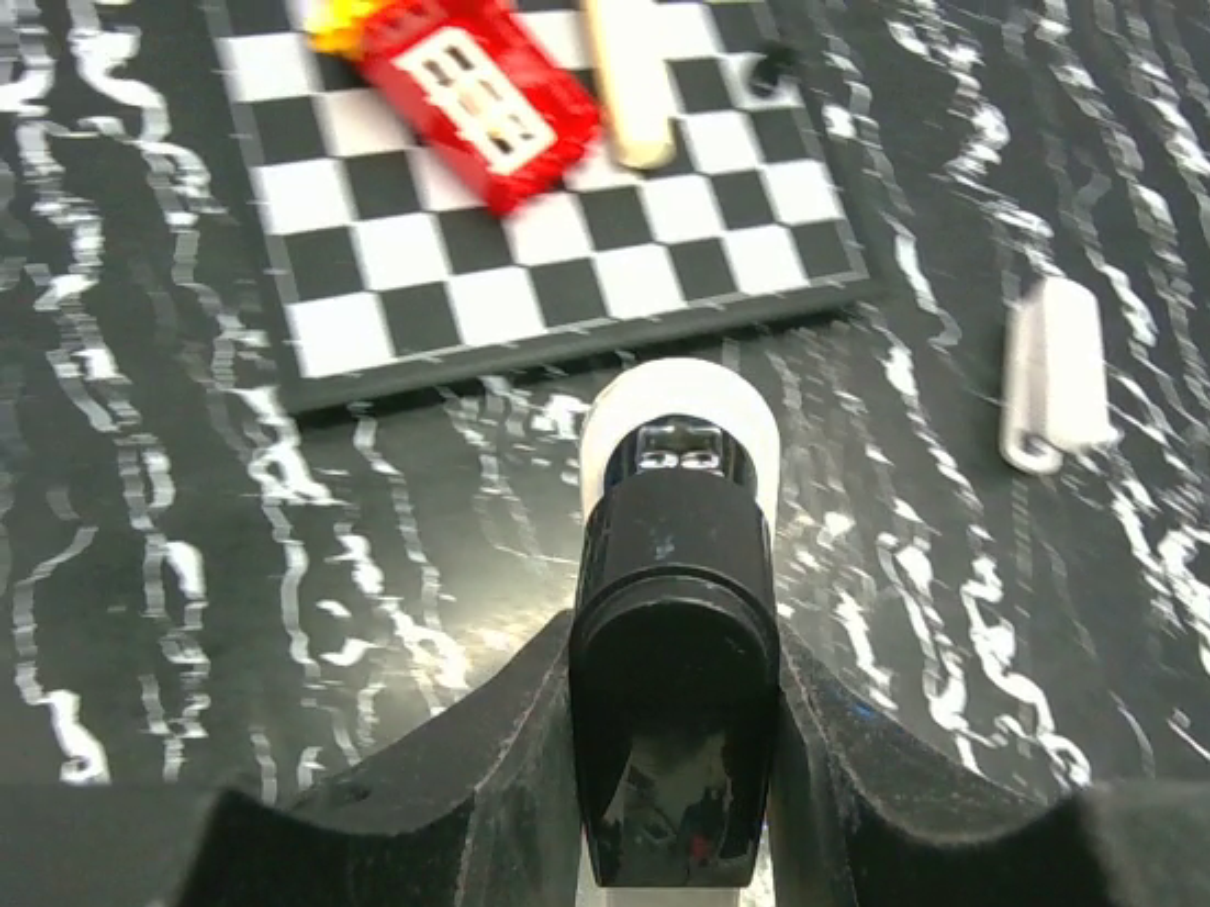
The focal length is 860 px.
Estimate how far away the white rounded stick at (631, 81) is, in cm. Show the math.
True size ≈ 3.5 cm
Edge pixels: (600, 88), (667, 75)
Size in pixels = √((667 - 600)² + (88 - 75)²) = 68 px
Distance = focal length · true size / size in pixels = 860 · 3.5 / 68 = 44.3 cm
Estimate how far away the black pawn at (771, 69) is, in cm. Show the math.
True size ≈ 3.0 cm
Edge pixels: (756, 92), (788, 45)
Size in pixels = √((788 - 756)² + (92 - 45)²) = 57 px
Distance = focal length · true size / size in pixels = 860 · 3.0 / 57 = 45.3 cm
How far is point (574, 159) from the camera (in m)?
0.424
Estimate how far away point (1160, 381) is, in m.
0.530
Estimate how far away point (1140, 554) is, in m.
0.496
